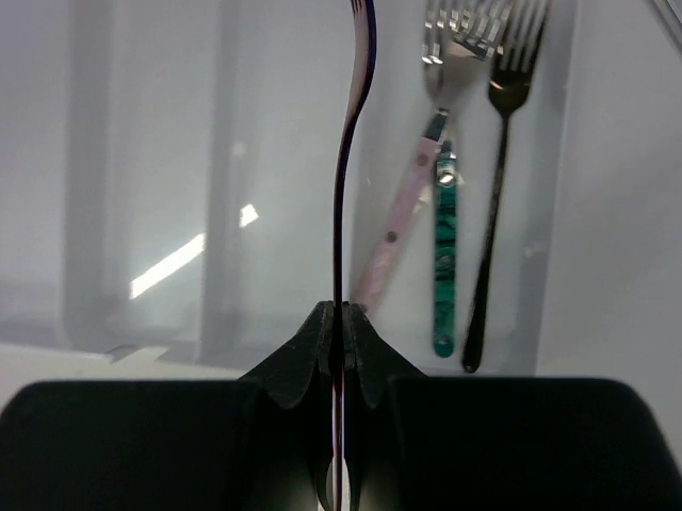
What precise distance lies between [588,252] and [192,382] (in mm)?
268

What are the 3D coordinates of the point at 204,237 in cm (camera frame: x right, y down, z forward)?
(-8.6, -1.0, 27.0)

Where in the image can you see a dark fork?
(341,181)

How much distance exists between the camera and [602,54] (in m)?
0.242

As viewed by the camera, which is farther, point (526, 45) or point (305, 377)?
point (526, 45)

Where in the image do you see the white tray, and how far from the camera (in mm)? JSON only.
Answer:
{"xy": [160, 160], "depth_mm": 270}

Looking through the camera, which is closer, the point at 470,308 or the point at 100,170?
the point at 470,308

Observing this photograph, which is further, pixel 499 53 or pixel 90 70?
pixel 90 70

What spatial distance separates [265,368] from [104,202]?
0.242 metres

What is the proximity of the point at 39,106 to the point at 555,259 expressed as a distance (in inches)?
13.59

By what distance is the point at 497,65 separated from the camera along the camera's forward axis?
242 mm

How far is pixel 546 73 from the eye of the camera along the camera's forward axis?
0.243 m

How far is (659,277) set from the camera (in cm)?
24.6

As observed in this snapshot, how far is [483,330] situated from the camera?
251 millimetres

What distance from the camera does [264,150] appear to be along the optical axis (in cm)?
26.3

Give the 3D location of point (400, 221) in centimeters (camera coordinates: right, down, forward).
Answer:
(3.8, -1.9, 25.5)

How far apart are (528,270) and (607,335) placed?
0.205 ft

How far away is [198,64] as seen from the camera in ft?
0.866

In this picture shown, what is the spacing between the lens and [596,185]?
24.6 centimetres
